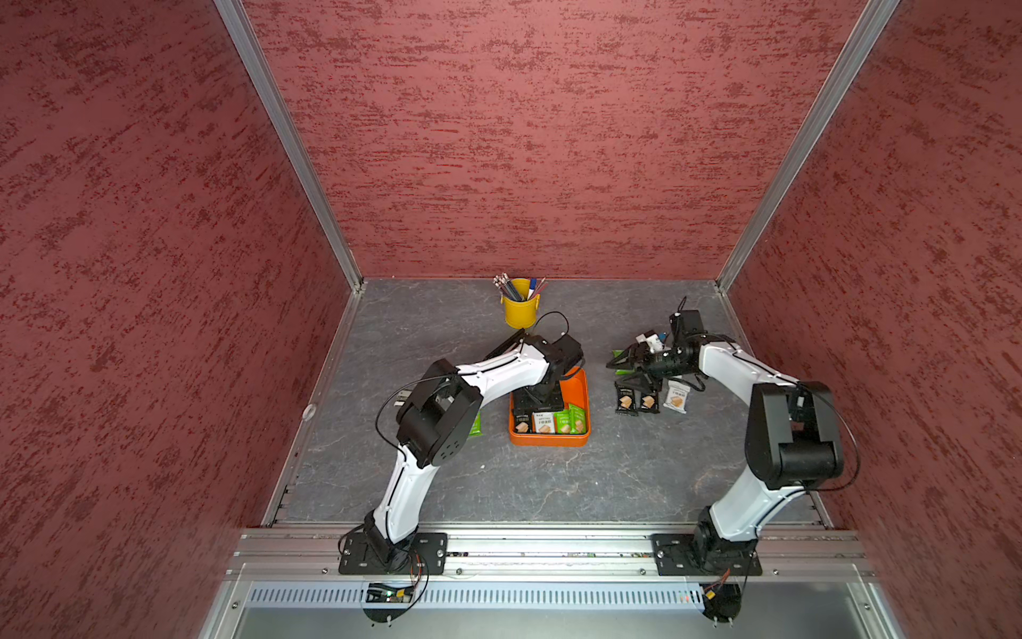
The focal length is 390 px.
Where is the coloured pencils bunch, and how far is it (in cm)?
(501, 281), 99.1 cm
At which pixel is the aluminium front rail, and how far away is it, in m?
(839, 556), 0.770 m
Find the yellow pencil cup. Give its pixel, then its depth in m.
(520, 313), 1.074 m
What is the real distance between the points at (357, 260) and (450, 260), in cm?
28.9
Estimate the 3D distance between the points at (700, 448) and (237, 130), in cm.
119.7
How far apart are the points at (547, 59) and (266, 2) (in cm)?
53.6
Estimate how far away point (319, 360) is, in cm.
107.0
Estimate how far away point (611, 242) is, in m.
1.158
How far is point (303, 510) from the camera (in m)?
0.807
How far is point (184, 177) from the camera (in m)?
0.635
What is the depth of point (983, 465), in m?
0.567
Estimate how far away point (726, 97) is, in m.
0.841
